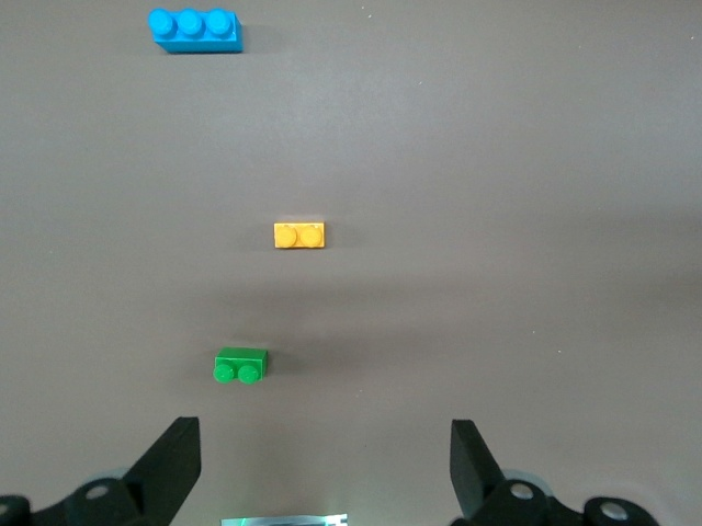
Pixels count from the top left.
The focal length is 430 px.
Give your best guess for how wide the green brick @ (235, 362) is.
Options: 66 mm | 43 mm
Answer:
66 mm
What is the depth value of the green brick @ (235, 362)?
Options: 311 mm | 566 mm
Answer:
566 mm
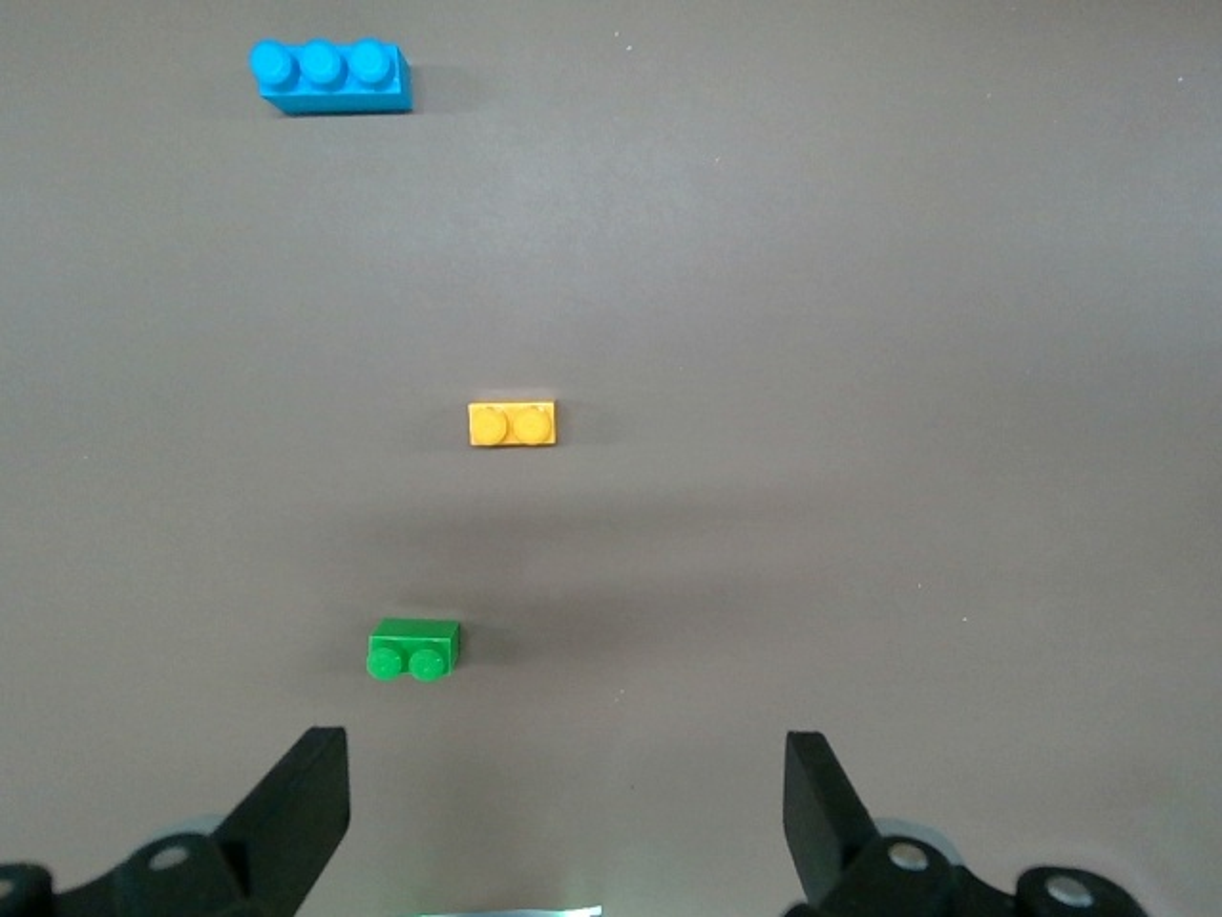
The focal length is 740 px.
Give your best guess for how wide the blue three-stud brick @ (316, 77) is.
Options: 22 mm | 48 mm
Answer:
48 mm
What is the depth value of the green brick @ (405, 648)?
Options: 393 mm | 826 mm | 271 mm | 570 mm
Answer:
570 mm
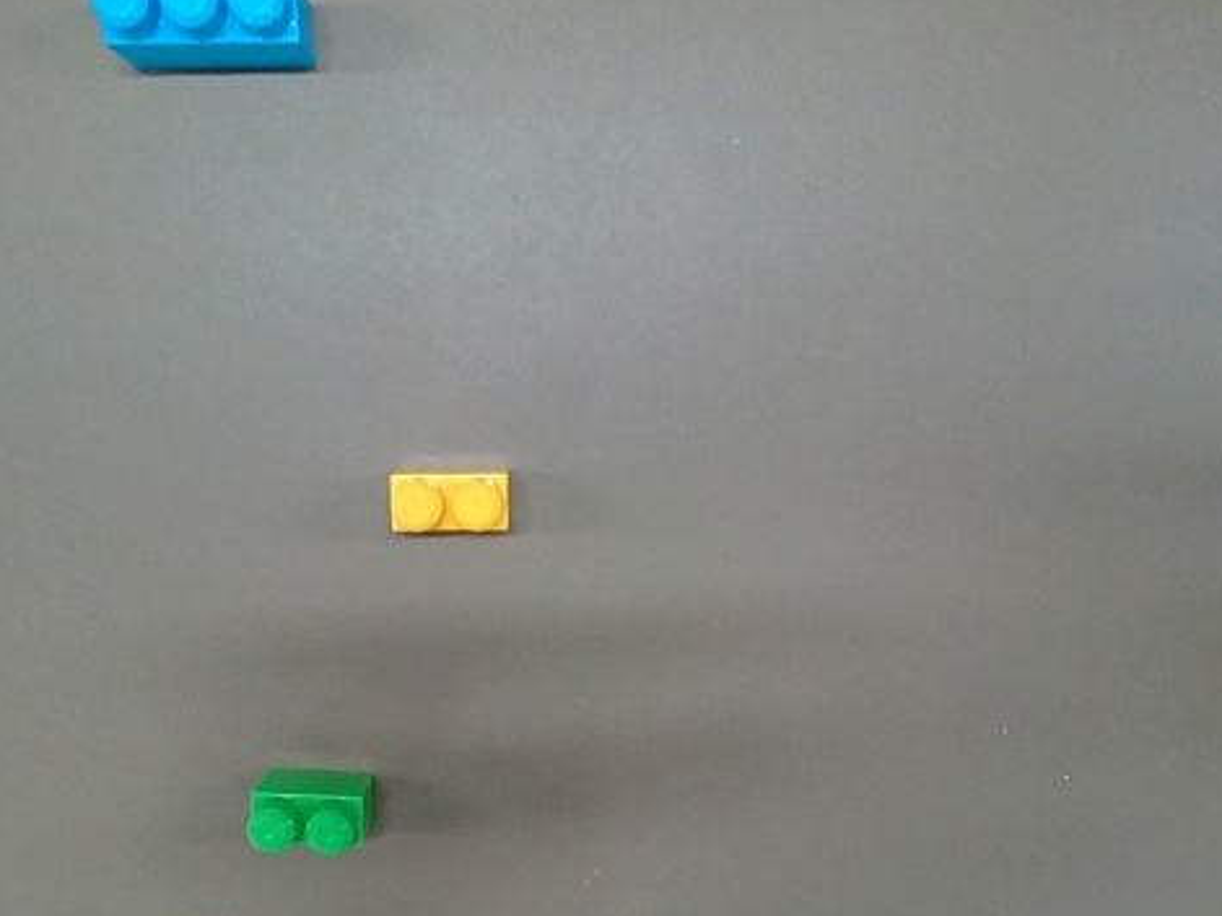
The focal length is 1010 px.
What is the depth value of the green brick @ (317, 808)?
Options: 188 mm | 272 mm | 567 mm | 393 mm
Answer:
567 mm
